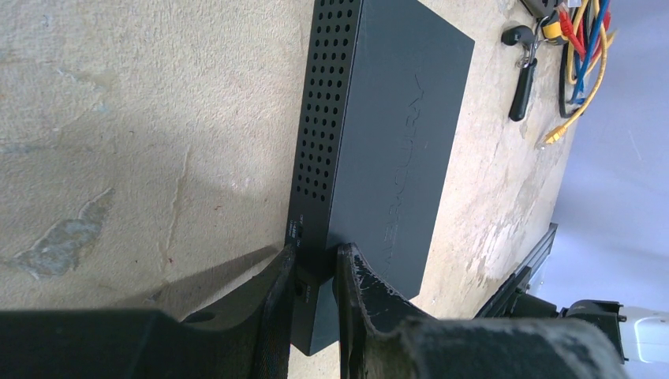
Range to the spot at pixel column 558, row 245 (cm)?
about 74.5 centimetres
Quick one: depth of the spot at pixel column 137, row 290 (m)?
about 0.112 metres
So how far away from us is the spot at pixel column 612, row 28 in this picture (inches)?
about 23.5 inches
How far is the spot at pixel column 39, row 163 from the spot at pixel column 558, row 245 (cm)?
about 87.6 centimetres
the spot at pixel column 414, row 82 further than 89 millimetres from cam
yes
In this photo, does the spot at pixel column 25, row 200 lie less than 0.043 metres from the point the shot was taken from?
no
